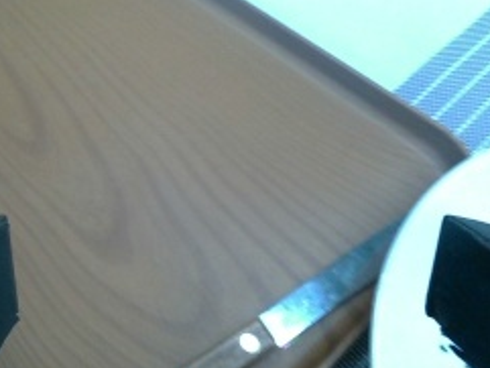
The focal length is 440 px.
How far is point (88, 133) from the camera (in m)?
0.232
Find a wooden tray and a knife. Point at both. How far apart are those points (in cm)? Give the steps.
Wooden tray: at (72, 96), depth ~ 24.5 cm
Knife: at (346, 277), depth ~ 18.7 cm
Offset across the image ~ 15.9 cm
Depth offset = 24.5 - 18.7 = 5.8 cm
Distance = sqrt(offset across the image**2 + depth offset**2) = sqrt(15.9**2 + 5.8**2) = 16.9 cm
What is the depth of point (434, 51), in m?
0.244
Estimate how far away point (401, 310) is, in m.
0.149
